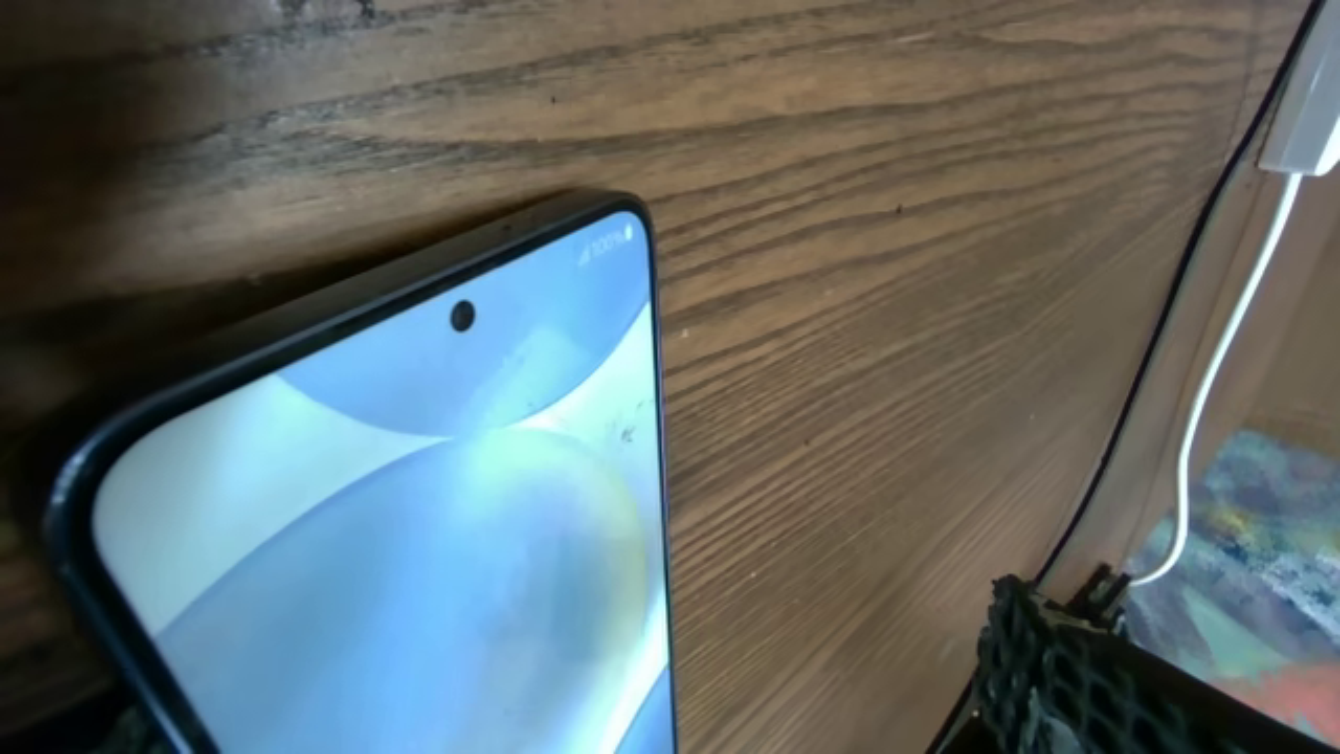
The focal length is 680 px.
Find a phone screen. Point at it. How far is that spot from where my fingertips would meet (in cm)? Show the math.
Where the fingertips would meet: at (665, 619), depth ~ 9.5 cm
Phone screen: at (398, 547), depth ~ 8.5 cm
Forward = object depth - fingertip depth = 8.5 - 9.5 = -1.0 cm
Right of the fingertips ~ -3.3 cm
Down from the fingertips ~ -1.3 cm
Straight-line distance = sqrt(forward**2 + right**2 + down**2) = sqrt((-1.0)**2 + (-3.3)**2 + (-1.3)**2) = 3.7 cm
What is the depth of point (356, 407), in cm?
7.5
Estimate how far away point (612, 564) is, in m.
0.119
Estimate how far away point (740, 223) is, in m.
0.122
